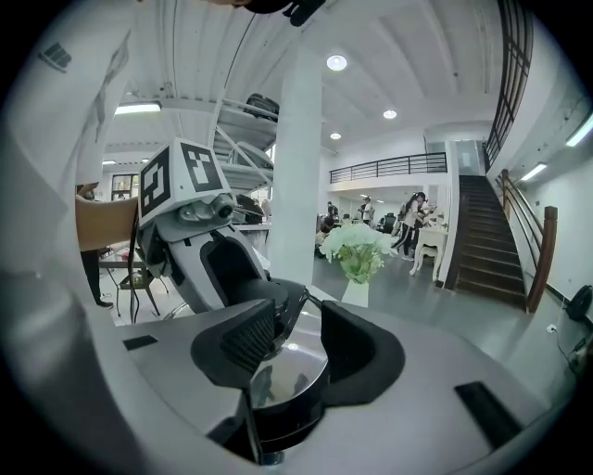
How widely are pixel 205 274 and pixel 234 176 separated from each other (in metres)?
1.295

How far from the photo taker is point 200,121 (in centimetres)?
201.7

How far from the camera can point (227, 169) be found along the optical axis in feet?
3.038

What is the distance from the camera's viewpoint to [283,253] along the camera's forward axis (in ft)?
2.989

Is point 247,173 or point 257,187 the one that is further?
point 257,187

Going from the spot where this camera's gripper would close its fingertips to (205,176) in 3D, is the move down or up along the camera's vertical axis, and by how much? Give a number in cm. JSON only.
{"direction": "up", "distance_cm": 11.2}

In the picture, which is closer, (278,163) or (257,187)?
(278,163)

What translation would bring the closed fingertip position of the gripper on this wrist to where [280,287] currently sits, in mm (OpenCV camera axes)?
(-14, 11, 51)

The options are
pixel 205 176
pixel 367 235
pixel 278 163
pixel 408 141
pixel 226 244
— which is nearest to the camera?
pixel 205 176

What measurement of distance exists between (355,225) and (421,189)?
6745 millimetres

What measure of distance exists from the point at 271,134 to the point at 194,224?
1419mm

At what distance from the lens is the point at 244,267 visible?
17.8 cm

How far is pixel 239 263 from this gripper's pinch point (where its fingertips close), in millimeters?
102

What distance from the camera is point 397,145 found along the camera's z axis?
5.034 meters

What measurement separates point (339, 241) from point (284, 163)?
2.415 feet

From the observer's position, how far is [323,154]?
24.360 ft

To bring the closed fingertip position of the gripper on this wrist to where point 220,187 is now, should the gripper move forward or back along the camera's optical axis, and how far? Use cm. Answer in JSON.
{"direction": "forward", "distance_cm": 4.3}

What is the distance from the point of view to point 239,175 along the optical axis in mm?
1150

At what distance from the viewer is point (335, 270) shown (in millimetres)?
2307

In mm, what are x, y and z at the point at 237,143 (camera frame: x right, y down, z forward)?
(-475, -703, 946)

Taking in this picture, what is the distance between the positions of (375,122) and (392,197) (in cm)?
375.9

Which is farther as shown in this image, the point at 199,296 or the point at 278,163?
the point at 278,163

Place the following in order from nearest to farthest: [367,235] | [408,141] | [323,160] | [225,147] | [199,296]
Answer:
[199,296], [367,235], [225,147], [408,141], [323,160]

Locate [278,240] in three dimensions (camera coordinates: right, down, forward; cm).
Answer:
(-13.0, 5.4, 92.5)

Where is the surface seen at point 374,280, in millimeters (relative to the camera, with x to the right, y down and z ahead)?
(1164, 728, 1909)

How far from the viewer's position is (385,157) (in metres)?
5.518

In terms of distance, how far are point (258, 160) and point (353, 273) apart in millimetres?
1145
